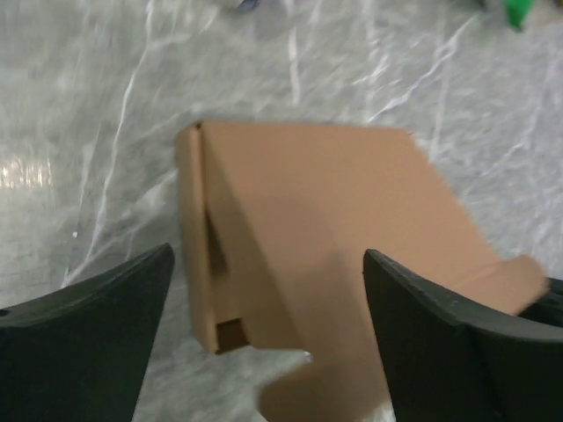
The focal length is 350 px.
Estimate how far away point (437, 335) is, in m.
0.08
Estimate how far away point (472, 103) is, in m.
0.42
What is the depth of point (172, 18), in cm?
21.9
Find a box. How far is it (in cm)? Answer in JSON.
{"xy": [286, 202], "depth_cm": 17.8}
